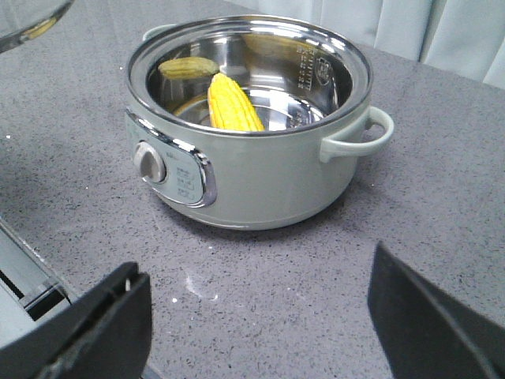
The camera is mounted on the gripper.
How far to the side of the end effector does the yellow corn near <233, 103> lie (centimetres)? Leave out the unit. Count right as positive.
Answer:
-2.3
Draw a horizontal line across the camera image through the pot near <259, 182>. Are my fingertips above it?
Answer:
no
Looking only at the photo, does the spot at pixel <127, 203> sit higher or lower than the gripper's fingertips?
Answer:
higher
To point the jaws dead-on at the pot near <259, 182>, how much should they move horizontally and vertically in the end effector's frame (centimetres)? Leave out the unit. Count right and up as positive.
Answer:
(0.4, -4.7)
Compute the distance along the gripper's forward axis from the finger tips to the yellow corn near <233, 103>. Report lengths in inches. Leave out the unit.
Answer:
12.4
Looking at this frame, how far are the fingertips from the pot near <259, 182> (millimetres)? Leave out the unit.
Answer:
217
